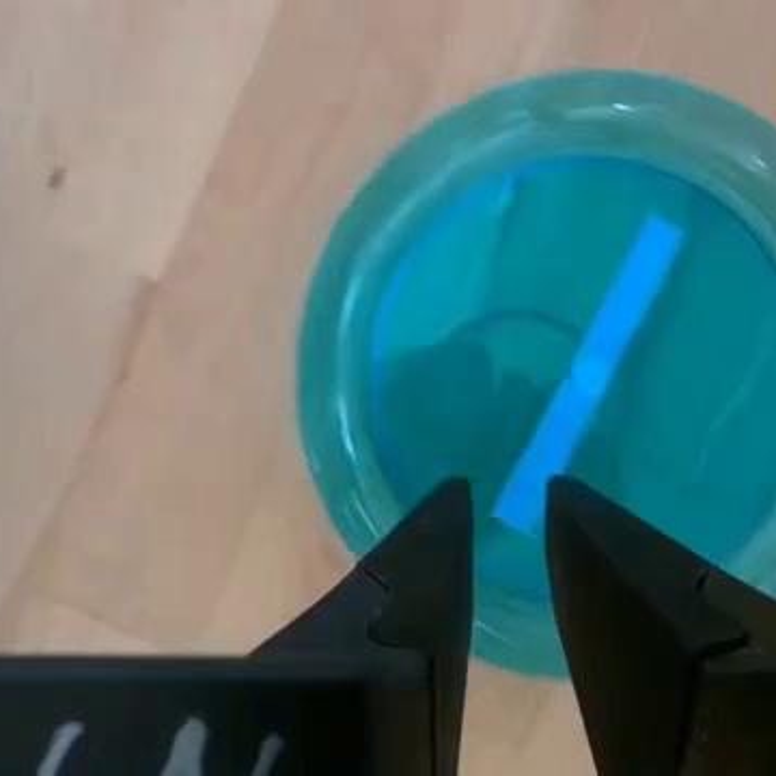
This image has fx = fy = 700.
(1) Tell me the along-axis distance from the gripper's tips to the smaller cyan blue plate located at (608,369).
A: 3.3 in
B: 6.8 in
C: 1.6 in
D: 0.8 in
Solution: A
(2) Which way is the smaller cyan blue plate located at (608,369) from the fingertips, left or right, and how far?
A: left by 1.4 in
B: right by 1.4 in
Solution: B
